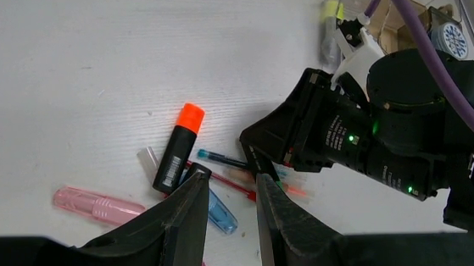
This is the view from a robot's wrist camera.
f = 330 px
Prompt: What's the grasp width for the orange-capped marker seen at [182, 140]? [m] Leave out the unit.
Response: 0.024

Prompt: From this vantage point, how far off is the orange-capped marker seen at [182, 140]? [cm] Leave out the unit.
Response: 35.6

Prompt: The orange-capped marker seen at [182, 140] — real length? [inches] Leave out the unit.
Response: 4.1

